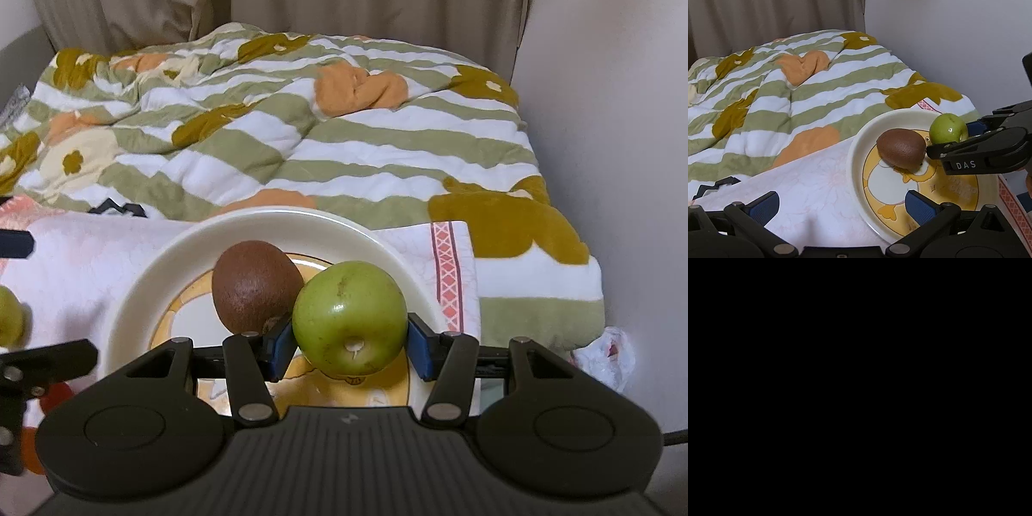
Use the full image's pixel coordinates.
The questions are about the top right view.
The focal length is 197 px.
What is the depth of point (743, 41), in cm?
99.7
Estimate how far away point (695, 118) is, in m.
0.575
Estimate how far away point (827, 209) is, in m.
0.223
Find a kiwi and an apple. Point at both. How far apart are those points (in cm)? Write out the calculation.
Kiwi: at (900, 147), depth: about 22.3 cm
Apple: at (947, 128), depth: about 20.6 cm
Difference in the image plane: about 6.0 cm
Depth difference = 22.3 - 20.6 = 1.7 cm
Distance = sqrt(difference in the image plane^2 + depth difference^2) = sqrt(6.0^2 + 1.7^2) = 6.2 cm
